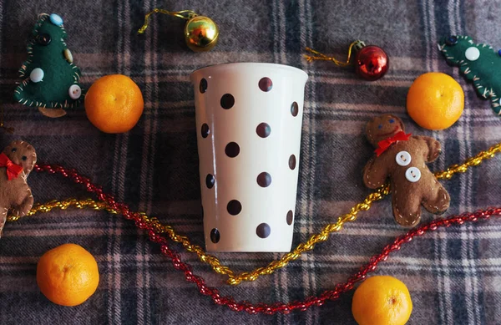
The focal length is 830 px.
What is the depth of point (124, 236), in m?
0.756
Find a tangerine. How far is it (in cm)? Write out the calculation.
Position in the image: (68, 275)
Edge pixels: (37, 270), (98, 279)
Apparent size = √((98 - 37)² + (279 - 270)²) = 62 px
Physical size ≈ 5.4 cm
Distance = focal length × physical size / apparent size = 830 × 5.4 / 62 = 72.3 cm
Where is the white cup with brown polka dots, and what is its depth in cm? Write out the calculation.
Position in the image: (249, 153)
Edge pixels: (249, 63), (249, 250)
Apparent size = 250 - 63 = 187 px
Physical size ≈ 15.7 cm
Distance = focal length × physical size / apparent size = 830 × 15.7 / 187 = 69.7 cm
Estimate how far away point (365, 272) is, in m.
0.747
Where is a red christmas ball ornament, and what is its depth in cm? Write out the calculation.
Position in the image: (361, 60)
Edge pixels: (305, 55), (389, 63)
Apparent size = √((389 - 305)² + (63 - 55)²) = 84 px
Physical size ≈ 7.8 cm
Distance = focal length × physical size / apparent size = 830 × 7.8 / 84 = 77.1 cm
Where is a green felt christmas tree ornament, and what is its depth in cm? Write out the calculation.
Position in the image: (49, 70)
Edge pixels: (46, 13), (51, 116)
Apparent size = √((51 - 46)² + (116 - 13)²) = 103 px
Physical size ≈ 9.4 cm
Distance = focal length × physical size / apparent size = 830 × 9.4 / 103 = 75.7 cm
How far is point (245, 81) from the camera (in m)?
0.687
